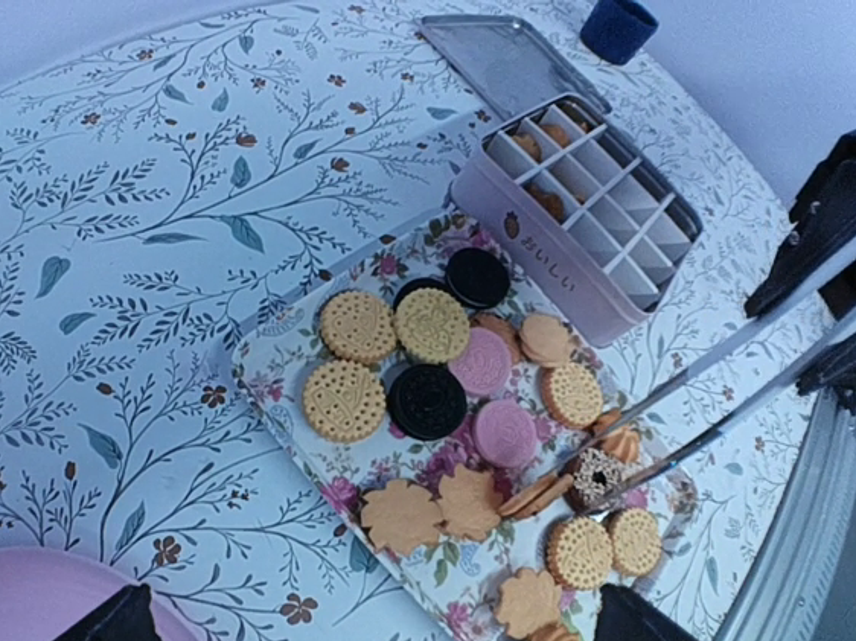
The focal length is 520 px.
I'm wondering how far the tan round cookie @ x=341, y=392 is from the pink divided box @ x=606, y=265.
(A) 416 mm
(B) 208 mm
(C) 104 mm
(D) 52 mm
(B)
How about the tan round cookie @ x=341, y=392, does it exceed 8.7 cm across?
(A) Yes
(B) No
(B)
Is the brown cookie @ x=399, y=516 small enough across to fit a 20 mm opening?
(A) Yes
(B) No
(B)
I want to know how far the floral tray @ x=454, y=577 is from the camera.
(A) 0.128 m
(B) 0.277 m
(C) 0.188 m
(B)
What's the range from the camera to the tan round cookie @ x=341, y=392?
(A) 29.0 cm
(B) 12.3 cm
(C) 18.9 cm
(A)
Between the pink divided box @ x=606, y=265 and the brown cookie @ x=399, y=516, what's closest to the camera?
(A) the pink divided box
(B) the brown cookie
(B)
